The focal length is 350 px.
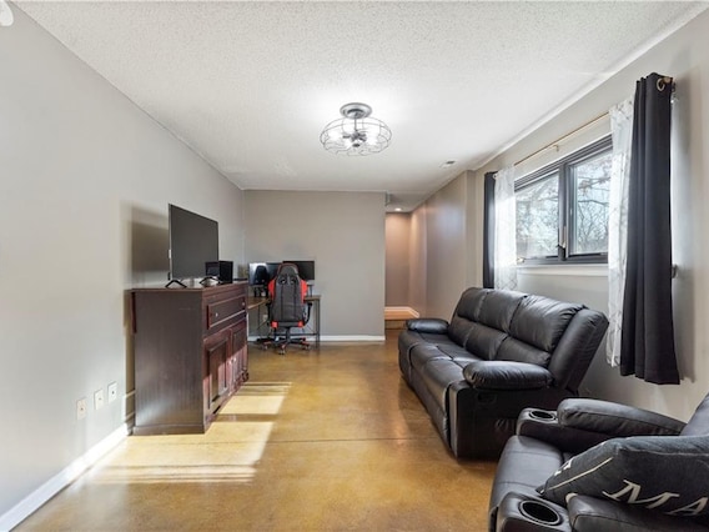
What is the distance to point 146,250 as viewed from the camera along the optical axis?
2.85 metres

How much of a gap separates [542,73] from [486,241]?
208 cm

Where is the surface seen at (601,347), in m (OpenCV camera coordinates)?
(1.77, 0.59, 2.53)

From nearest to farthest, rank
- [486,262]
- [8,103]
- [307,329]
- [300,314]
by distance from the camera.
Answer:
1. [8,103]
2. [486,262]
3. [300,314]
4. [307,329]

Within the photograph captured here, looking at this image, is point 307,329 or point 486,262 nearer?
point 486,262

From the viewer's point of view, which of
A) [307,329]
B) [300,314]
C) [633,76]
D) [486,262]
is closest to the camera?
[633,76]

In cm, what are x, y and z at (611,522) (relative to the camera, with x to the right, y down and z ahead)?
(62, 62, 85)

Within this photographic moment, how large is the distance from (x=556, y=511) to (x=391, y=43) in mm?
2168

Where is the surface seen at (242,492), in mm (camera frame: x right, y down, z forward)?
(-600, 1217, 1908)

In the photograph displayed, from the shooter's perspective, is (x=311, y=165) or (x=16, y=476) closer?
(x=16, y=476)

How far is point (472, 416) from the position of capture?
2.19 metres

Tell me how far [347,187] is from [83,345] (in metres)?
4.19

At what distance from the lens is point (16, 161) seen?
170cm

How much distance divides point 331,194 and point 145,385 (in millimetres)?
4024

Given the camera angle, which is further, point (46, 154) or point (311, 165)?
point (311, 165)

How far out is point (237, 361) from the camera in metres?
3.49

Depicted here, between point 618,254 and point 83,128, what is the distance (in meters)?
3.33

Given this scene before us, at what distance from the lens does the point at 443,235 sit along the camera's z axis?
5.76 metres

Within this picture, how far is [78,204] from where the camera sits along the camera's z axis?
2.10 metres

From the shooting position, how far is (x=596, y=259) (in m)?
2.57

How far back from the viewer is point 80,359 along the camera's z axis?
2.10 metres

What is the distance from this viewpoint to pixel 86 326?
2.16 metres

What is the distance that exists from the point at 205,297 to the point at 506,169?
3.16m
